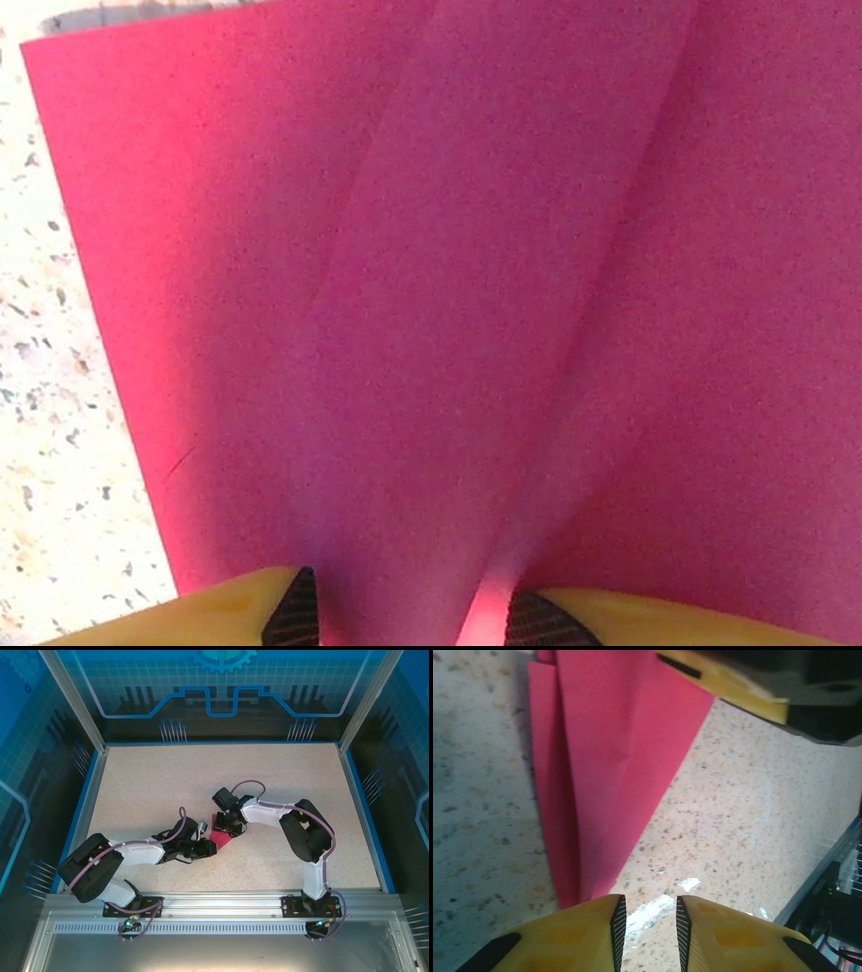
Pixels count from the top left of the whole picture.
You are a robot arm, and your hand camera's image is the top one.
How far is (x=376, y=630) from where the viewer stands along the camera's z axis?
93 millimetres

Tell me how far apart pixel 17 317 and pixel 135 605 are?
50 mm

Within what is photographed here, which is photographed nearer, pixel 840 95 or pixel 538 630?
pixel 840 95

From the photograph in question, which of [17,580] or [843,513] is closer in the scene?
[843,513]

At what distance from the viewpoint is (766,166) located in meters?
0.064

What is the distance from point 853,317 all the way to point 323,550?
6.8cm

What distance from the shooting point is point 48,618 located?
119 mm

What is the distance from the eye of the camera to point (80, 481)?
0.345ft

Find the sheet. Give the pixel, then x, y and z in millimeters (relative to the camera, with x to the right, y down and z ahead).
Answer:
(473, 268), at (4, -6, 74)

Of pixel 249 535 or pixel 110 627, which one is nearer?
pixel 110 627

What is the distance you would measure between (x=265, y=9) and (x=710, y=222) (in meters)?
0.050

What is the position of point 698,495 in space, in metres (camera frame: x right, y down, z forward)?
(0.029, 0.019, 0.076)

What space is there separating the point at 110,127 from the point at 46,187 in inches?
0.57

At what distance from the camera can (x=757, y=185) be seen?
6.4cm

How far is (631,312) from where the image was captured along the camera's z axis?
7.1 cm

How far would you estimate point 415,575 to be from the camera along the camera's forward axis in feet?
0.292

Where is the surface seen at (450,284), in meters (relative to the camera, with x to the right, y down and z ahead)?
(0.002, -0.004, 0.076)

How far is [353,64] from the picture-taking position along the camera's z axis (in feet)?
0.233
